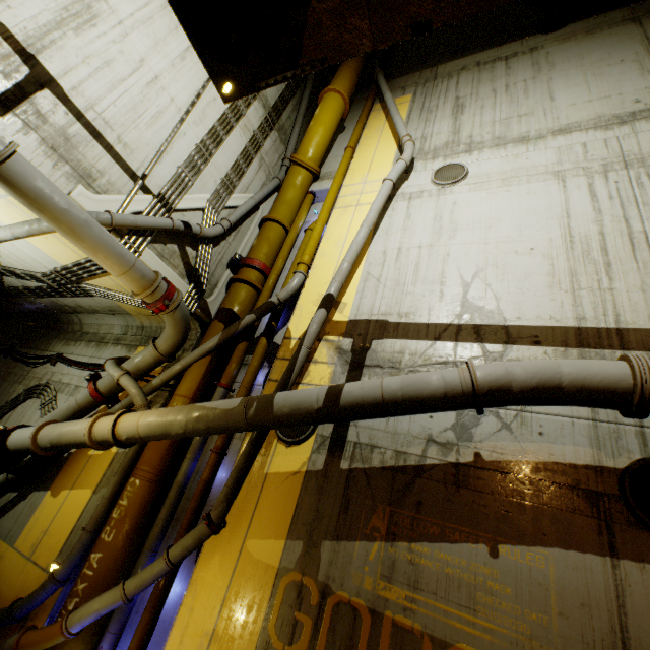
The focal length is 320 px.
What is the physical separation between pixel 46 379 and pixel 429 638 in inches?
425

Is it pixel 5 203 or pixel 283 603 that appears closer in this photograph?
pixel 283 603

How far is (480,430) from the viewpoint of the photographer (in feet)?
14.7

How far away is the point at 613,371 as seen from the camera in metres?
3.22

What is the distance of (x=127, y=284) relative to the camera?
5.78 meters

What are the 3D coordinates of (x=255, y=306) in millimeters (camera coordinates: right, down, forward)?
(-1649, -445, 7703)

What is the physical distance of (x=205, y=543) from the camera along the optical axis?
4973 mm

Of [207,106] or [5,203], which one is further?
[207,106]

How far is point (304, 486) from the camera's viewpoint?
491cm

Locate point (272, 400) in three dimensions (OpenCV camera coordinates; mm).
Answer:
(-724, 1048, 4500)

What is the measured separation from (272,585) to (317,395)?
2.62 meters

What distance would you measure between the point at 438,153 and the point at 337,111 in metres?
3.24

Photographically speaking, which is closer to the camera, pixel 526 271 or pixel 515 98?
pixel 526 271

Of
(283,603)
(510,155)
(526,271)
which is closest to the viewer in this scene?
(283,603)

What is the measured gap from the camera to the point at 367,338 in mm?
5988

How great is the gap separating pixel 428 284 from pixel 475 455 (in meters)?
3.10

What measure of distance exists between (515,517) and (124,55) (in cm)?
957

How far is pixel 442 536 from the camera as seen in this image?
397 centimetres

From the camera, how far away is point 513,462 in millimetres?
4129

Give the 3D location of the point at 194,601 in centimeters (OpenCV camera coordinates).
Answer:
(-184, 390, 458)

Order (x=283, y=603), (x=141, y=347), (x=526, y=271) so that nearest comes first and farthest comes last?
(x=283, y=603)
(x=526, y=271)
(x=141, y=347)

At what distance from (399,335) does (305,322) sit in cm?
202

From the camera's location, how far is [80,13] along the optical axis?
5316mm
